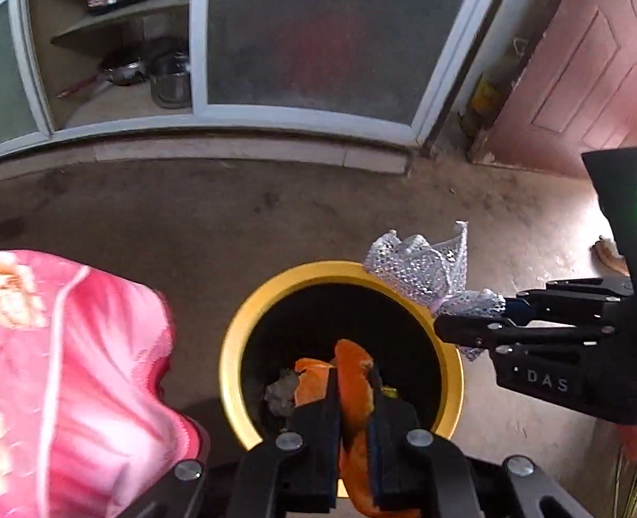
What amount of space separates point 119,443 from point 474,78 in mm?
1537

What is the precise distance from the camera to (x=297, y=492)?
5.6 centimetres

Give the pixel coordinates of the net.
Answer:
(419,269)

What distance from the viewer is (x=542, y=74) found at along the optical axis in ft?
2.45

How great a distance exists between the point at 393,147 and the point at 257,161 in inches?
15.24

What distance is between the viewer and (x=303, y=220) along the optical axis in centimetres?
80.2

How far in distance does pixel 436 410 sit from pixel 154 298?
34.1 centimetres

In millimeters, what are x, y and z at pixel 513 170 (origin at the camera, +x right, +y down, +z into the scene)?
(792, -392, 1145)

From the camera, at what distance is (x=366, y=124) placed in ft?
2.66

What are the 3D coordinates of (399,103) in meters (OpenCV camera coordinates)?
(0.198, -0.411, 0.763)

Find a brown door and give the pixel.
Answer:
[604,60]

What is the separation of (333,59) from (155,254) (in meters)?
0.61

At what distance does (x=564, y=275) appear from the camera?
33.59 inches

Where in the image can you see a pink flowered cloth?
(6, 361)

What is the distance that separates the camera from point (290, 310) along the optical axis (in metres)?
0.42

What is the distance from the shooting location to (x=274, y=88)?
2.409 ft

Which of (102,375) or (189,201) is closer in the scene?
(102,375)

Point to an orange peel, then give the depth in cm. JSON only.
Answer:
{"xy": [356, 393], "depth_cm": 9.4}

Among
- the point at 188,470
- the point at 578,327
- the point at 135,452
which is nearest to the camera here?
the point at 188,470

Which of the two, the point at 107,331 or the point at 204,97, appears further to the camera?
the point at 204,97

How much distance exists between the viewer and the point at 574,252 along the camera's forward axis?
940mm

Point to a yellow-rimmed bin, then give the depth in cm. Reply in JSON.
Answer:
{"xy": [239, 319], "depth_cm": 34.7}
